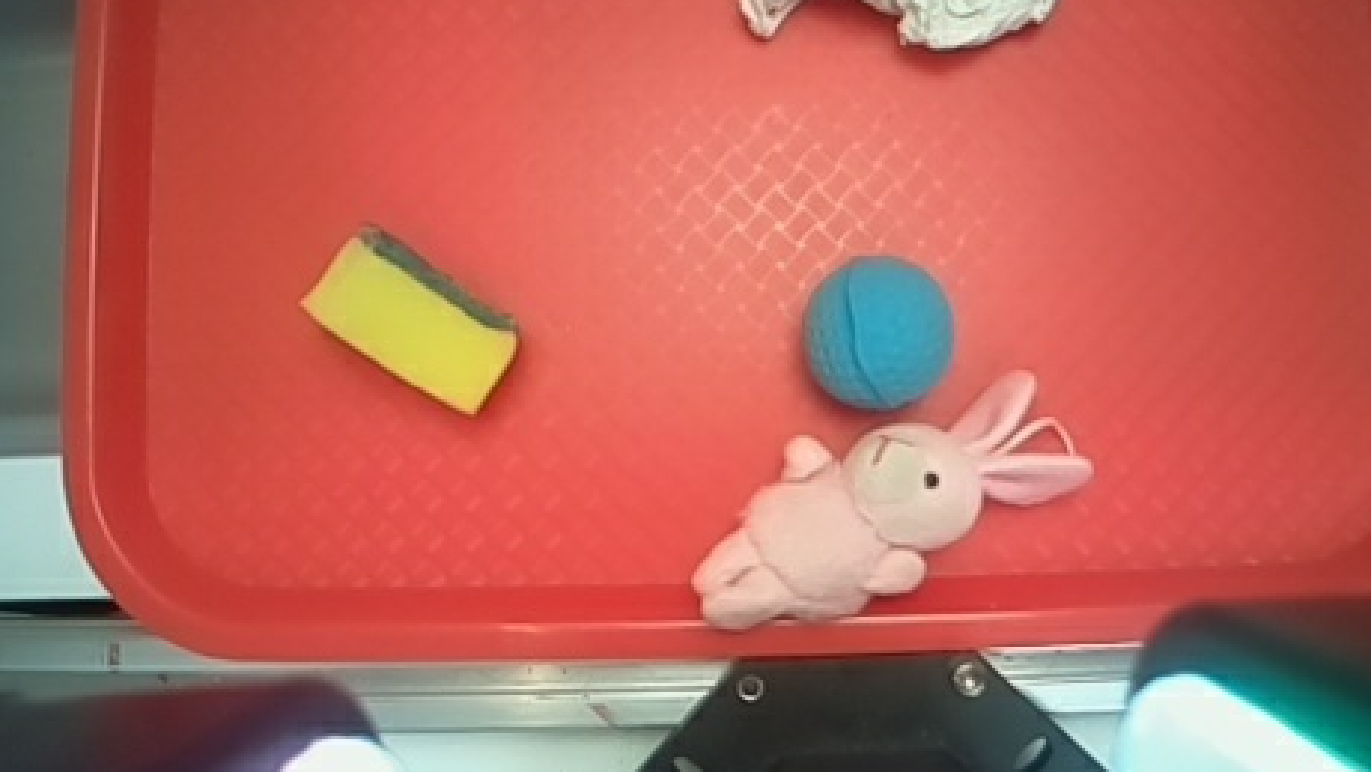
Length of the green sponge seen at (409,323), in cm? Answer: Approx. 5.5 centimeters.
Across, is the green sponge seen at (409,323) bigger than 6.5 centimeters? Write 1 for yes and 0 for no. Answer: 0
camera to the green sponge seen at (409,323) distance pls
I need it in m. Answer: Approx. 0.256 meters.
